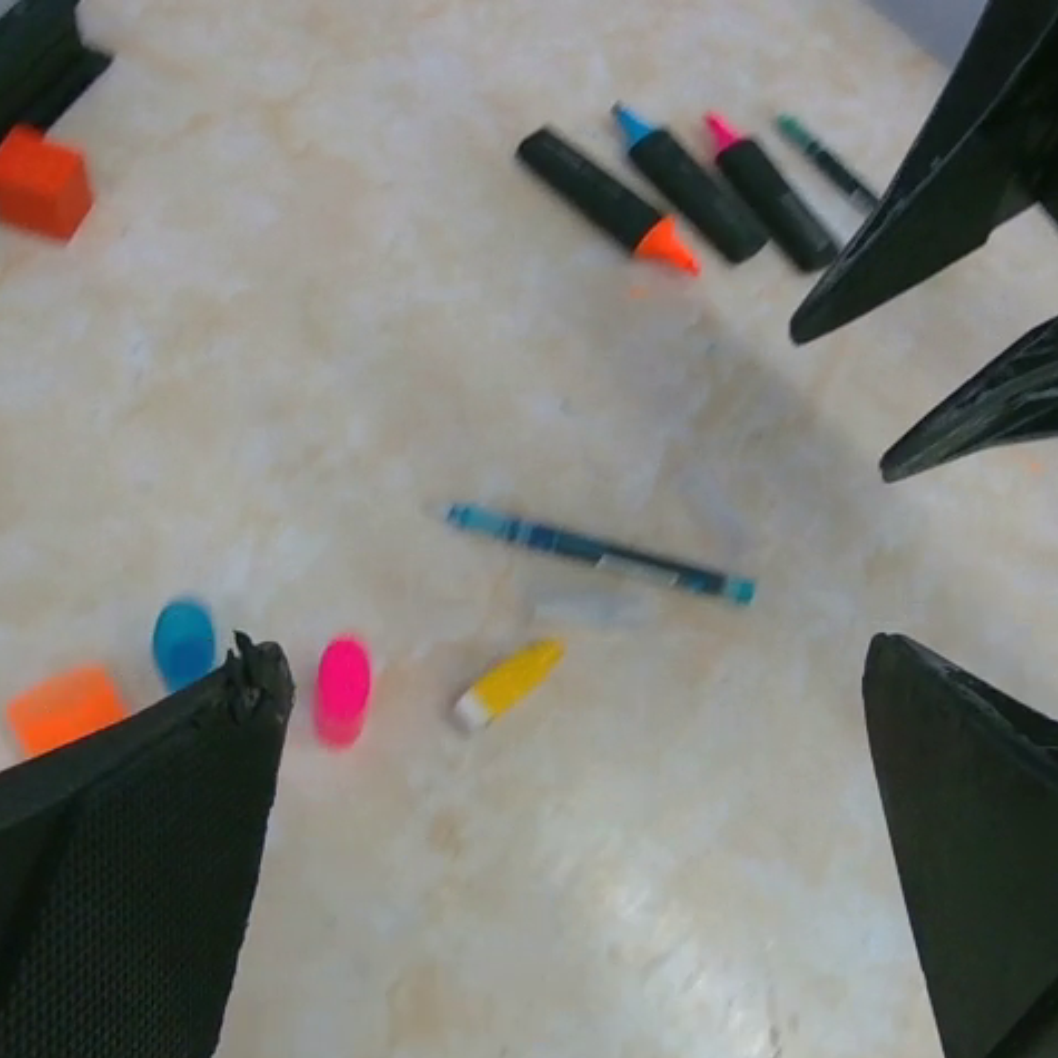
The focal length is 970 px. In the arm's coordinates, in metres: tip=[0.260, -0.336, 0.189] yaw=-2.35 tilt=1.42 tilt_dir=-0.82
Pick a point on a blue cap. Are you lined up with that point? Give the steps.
Blue cap: pixel (629, 121)
Going straight down, the gripper lands at: (436, 880)
Gap right in the image ≈ 0.059 m
Gap up in the image ≈ 0.343 m
Image right, in the arm's axes = (cos(yaw), sin(yaw)) = (cos(-2.35), sin(-2.35)) = (-0.703, -0.711)
Image up, in the arm's axes = (-sin(yaw), cos(yaw)) = (0.711, -0.703)
Move = gap right × image right + gap up × image up = 0.059 × (-0.703, -0.711) + 0.343 × (0.711, -0.703) = (0.202, -0.283) m
New position = tip + move = (0.260, -0.336) + (0.202, -0.283) = (0.462, -0.619) m
Distance to move = √(0.202² + (-0.283)²) = 0.348 m
Lined up (within 0.02 m)? 0.348 ≥ 0.02, so no
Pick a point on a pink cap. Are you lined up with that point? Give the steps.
Pink cap: pixel (341, 662)
Going straight down, the gripper lands at: (436, 880)
Gap right in the image ≈ -0.037 m
Gap up in the image ≈ 0.052 m
Image right, in the arm's axes = (cos(yaw), sin(yaw)) = (cos(-2.35), sin(-2.35)) = (-0.703, -0.711)
Image up, in the arm's axes = (-sin(yaw), cos(yaw)) = (0.711, -0.703)
Move = gap right × image right + gap up × image up = -0.037 × (-0.703, -0.711) + 0.052 × (0.711, -0.703) = (0.063, -0.010) m
New position = tip + move = (0.260, -0.336) + (0.063, -0.010) = (0.323, -0.346) m
Distance to move = √(0.063² + (-0.010)²) = 0.064 m
Lined up (within 0.02 m)? 0.064 ≥ 0.02, so no
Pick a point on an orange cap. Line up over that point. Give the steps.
Orange cap: pixel (655, 246)
Going straight down, the gripper lands at: (436, 880)
Gap right in the image ≈ 0.071 m
Gap up in the image ≈ 0.267 m
Image right, in the arm's axes = (cos(yaw), sin(yaw)) = (cos(-2.35), sin(-2.35)) = (-0.703, -0.711)
Image up, in the arm's axes = (-sin(yaw), cos(yaw)) = (0.711, -0.703)
Move = gap right × image right + gap up × image up = 0.071 × (-0.703, -0.711) + 0.267 × (0.711, -0.703) = (0.140, -0.238) m
New position = tip + move = (0.260, -0.336) + (0.140, -0.238) = (0.400, -0.574) m
Distance to move = √(0.140² + (-0.238)²) = 0.276 m
Lined up before moving (within 0.02 m)? 0.276 ≥ 0.02, so no
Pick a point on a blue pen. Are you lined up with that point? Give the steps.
Blue pen: pixel (473, 517)
Going straight down, the gripper lands at: (436, 880)
Gap right in the image ≈ 0.001 m
Gap up in the image ≈ 0.121 m
Image right, in the arm's axes = (cos(yaw), sin(yaw)) = (cos(-2.35), sin(-2.35)) = (-0.703, -0.711)
Image up, in the arm's axes = (-sin(yaw), cos(yaw)) = (0.711, -0.703)
Move = gap right × image right + gap up × image up = 0.001 × (-0.703, -0.711) + 0.121 × (0.711, -0.703) = (0.085, -0.086) m
New position = tip + move = (0.260, -0.336) + (0.085, -0.086) = (0.345, -0.422) m
Distance to move = √(0.085² + (-0.086)²) = 0.121 m
Lined up (within 0.02 m)? 0.121 ≥ 0.02, so no
